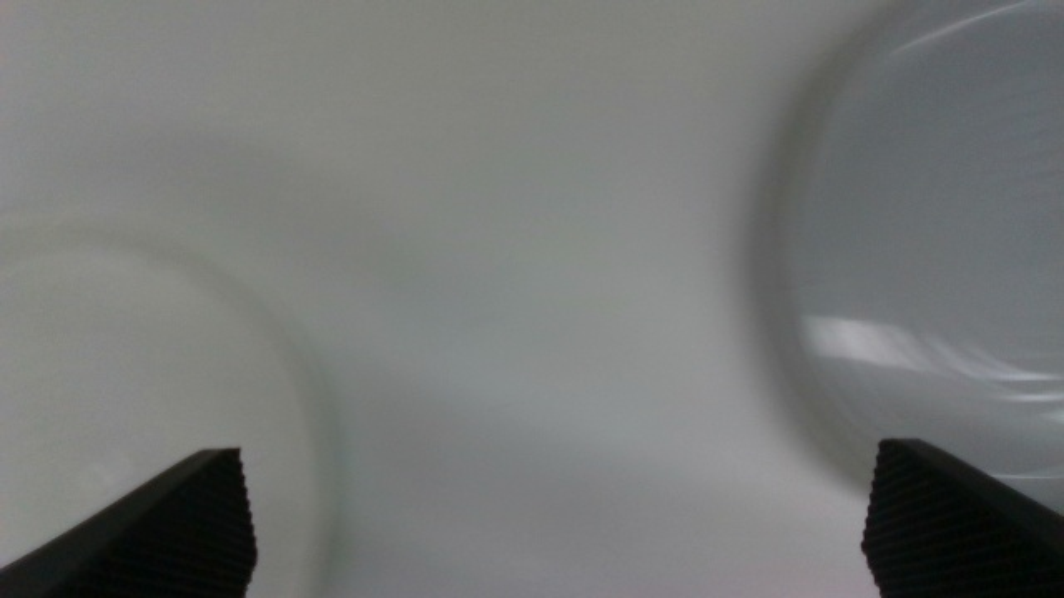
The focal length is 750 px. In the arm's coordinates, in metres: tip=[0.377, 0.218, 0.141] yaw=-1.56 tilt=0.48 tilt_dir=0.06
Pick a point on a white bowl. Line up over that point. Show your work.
White bowl: at (135, 366)
Where the gripper would land: (562, 441)
Error right in the image ≈ -0.145 m
Error up in the image ≈ 0.026 m
Image right, in the arm's axes = (cos(yaw), sin(yaw)) = (cos(-1.56), sin(-1.56)) = (0.011, -1.000)
Image up, in the arm's axes = (-sin(yaw), cos(yaw)) = (1.000, 0.011)
Move = error right × image right + error up × image up = -0.145 × (0.011, -1.000) + 0.026 × (1.000, 0.011) = (0.024, 0.145) m
Target = tip + move = (0.377, 0.218) + (0.024, 0.145) = (0.401, 0.363) m
Length of the move = √(0.024² + 0.145²) = 0.147 m
Lined up before the move (within 0.02 m)? 0.147 ≥ 0.02, so no
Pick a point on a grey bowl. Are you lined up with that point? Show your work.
Grey bowl: at (948, 283)
Where the gripper would land: (562, 441)
Error right in the image ≈ 0.134 m
Error up in the image ≈ 0.056 m
Image right, in the arm's axes = (cos(yaw), sin(yaw)) = (cos(-1.56), sin(-1.56)) = (0.011, -1.000)
Image up, in the arm's axes = (-sin(yaw), cos(yaw)) = (1.000, 0.011)
Move = error right × image right + error up × image up = 0.134 × (0.011, -1.000) + 0.056 × (1.000, 0.011) = (0.057, -0.133) m
Target = tip + move = (0.377, 0.218) + (0.057, -0.133) = (0.434, 0.085) m
Length of the move = √(0.057² + (-0.133)²) = 0.145 m
Lined up (within 0.02 m)? 0.145 ≥ 0.02, so no
